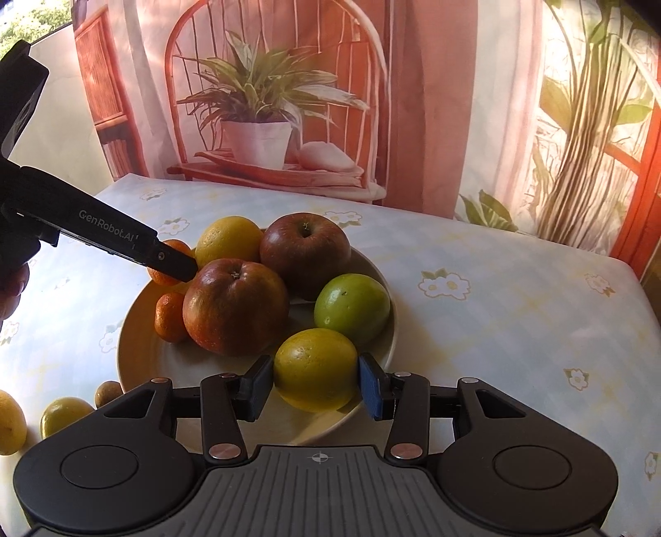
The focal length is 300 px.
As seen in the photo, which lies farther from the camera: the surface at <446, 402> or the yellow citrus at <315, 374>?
The yellow citrus at <315, 374>

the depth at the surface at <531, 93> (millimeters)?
271 mm

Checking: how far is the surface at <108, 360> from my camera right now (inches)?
8.5 in

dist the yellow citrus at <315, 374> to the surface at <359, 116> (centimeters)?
39.9 cm

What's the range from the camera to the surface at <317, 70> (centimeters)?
36.4 cm

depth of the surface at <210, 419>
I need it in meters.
0.069 m

